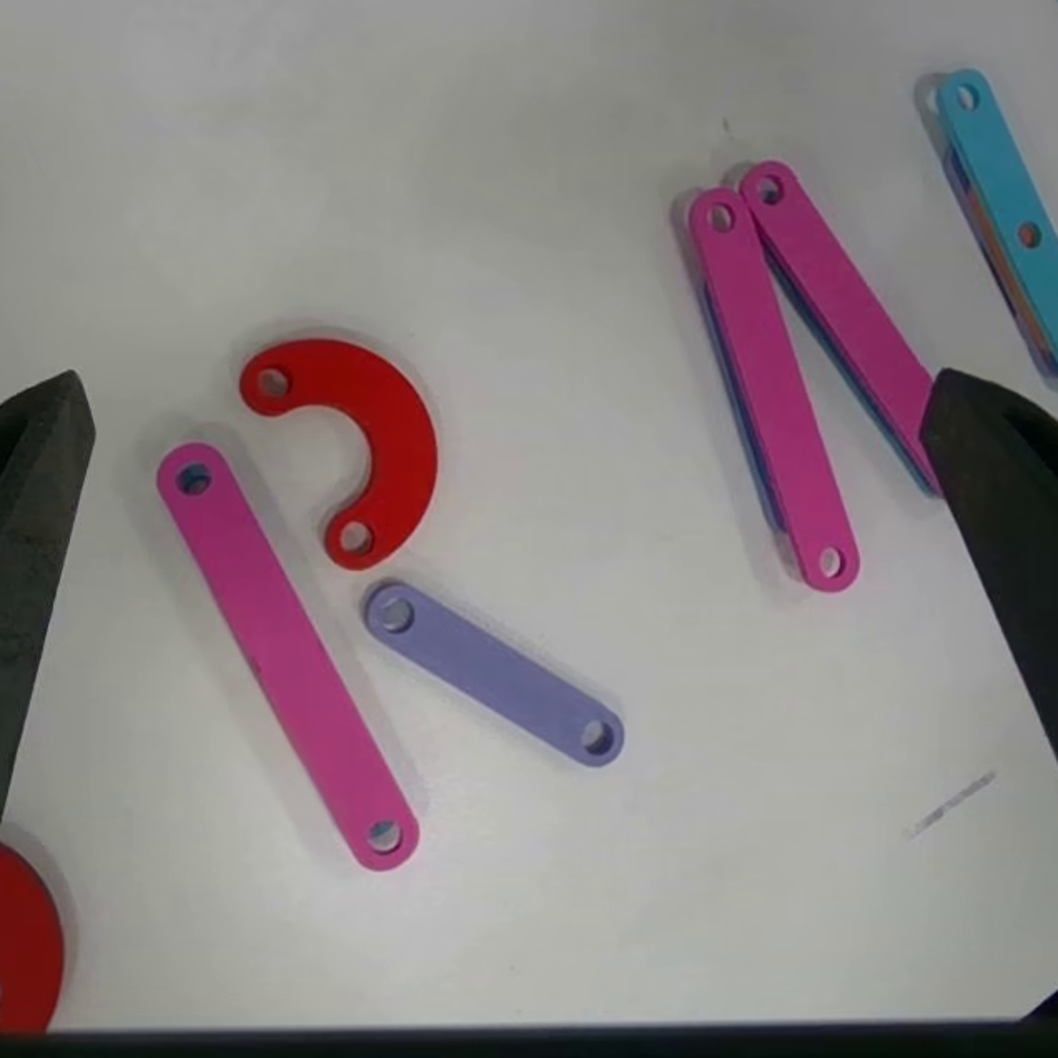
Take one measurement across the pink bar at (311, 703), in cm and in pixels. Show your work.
Physical size ≈ 13.1 cm
Edge pixels: (176, 448), (397, 864)
Apparent size = √((397 − 176)² + (864 − 448)²) = 471 px
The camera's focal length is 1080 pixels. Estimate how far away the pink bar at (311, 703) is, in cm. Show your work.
Distance from the camera = focal length × physical size / apparent size = 1080 × 13.1 / 471 = 30.0 cm
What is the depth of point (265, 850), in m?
0.30
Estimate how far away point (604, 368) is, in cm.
33.2
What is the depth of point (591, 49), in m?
0.34
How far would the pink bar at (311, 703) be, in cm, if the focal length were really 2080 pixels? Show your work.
Distance from the camera = focal length × physical size / apparent size = 2080 × 13.1 / 471 = 57.9 cm
